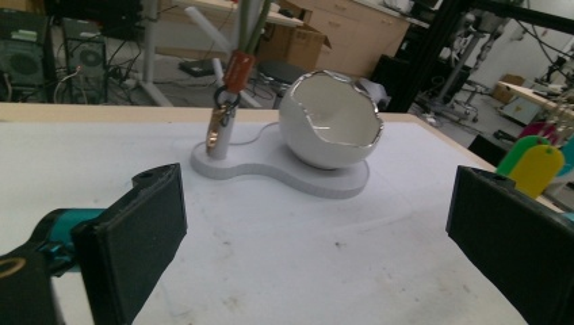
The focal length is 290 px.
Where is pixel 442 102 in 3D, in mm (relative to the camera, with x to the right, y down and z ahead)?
(2040, -772, 3819)

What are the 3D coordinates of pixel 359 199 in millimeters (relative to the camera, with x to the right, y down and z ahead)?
(94, 50, 378)

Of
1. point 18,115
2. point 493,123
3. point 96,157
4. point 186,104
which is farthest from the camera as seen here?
point 493,123

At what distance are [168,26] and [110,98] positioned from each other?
524mm

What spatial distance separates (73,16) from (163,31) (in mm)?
1039

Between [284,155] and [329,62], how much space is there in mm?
3154

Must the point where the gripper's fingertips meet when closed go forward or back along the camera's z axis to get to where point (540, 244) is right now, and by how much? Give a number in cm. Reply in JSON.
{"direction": "back", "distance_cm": 4.9}

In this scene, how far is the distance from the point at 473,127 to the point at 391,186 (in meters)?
3.784

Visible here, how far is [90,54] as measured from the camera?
1.339 meters

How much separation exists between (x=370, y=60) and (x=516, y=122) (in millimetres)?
2739

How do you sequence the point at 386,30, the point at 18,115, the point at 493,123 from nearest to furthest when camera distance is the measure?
the point at 18,115
the point at 386,30
the point at 493,123

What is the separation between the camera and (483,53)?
12.206 ft

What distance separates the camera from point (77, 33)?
1.333 metres

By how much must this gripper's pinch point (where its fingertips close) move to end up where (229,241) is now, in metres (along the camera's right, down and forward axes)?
(-0.061, 0.065, 0.150)

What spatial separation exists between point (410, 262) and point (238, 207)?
192 millimetres

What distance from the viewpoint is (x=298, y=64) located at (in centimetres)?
234.8

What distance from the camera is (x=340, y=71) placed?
3.445 m

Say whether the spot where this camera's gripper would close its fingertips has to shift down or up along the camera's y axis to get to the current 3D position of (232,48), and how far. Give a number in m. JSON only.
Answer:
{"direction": "up", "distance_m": 0.111}

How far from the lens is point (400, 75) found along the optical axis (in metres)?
3.261

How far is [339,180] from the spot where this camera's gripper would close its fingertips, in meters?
0.271

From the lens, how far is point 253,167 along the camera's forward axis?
1.147 feet

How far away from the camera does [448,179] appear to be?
0.518 meters

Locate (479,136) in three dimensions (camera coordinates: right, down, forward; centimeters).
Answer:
(137.0, -17.8, 205.9)

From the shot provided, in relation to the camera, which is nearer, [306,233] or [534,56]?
[306,233]

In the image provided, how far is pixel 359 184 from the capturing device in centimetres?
38.5

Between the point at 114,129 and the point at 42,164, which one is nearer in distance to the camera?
the point at 42,164
